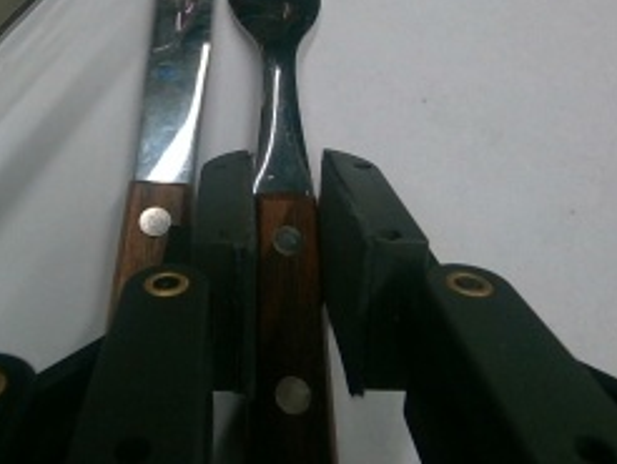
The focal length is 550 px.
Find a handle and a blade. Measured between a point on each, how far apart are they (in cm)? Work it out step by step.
Handle: pixel (292, 437), depth: about 7.6 cm
Blade: pixel (179, 61), depth: about 13.0 cm
Difference in the image plane: about 6.6 cm
Depth difference = 13.0 - 7.6 = 5.4 cm
Distance = sqrt(difference in the image plane^2 + depth difference^2) = sqrt(6.6^2 + 5.4^2) = 8.5 cm
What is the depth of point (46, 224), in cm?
11.4
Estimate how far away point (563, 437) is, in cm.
4.6
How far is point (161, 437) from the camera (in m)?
0.046
